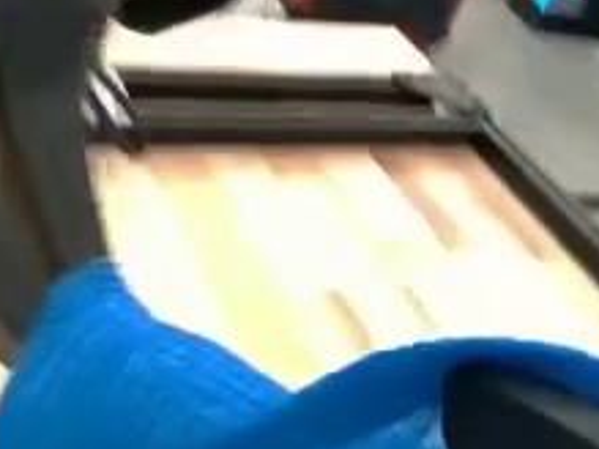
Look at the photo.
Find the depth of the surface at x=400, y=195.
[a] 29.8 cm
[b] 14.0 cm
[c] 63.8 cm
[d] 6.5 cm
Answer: c
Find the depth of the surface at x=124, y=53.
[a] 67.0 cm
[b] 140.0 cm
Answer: a
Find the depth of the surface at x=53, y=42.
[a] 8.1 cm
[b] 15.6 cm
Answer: b
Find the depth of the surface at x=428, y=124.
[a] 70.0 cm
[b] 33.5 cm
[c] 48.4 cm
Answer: a
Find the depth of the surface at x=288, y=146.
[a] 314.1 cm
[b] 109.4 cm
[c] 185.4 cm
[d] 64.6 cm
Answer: d
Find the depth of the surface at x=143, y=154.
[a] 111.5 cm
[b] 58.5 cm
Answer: b
